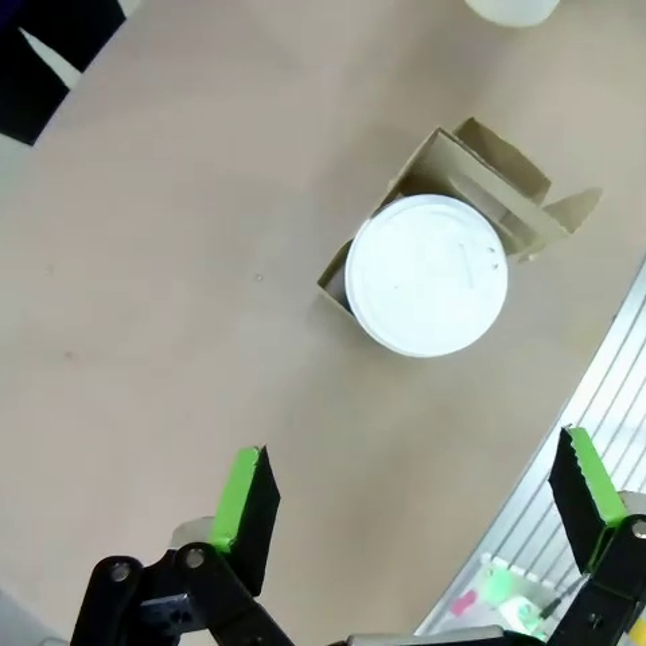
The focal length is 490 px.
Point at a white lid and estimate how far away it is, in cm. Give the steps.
Position in the image: (428, 261)
Opposite edges: (345, 275), (508, 275)
Apparent size = 508 - 345 = 163 px
Actual size ≈ 9.2 cm
Depth = focal length · actual size / apparent size = 490 · 9.2 / 163 = 27.7 cm
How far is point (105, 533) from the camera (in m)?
0.41
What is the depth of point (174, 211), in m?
0.42
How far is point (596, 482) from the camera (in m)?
0.10
